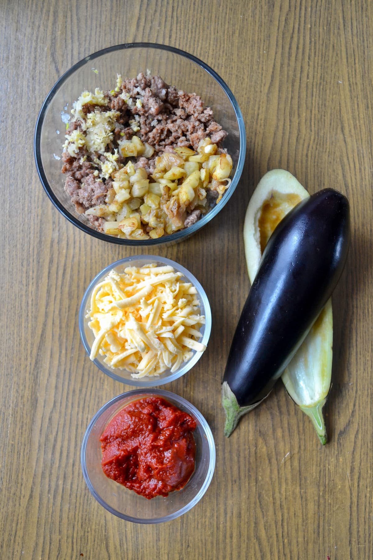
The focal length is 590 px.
Prompt: Say the depth of the grated cheddar cheese at x=146, y=320. Measure in centimetres.
Response: 46.6 centimeters

Prompt: distance from camera to the glass bowl of meat mixture at x=140, y=144, in centimetres?
Response: 47.5 centimeters

Prompt: Can you tell how far the halved eggplant at x=320, y=337 is from the camera, in centimetres?
Response: 51.2 centimeters

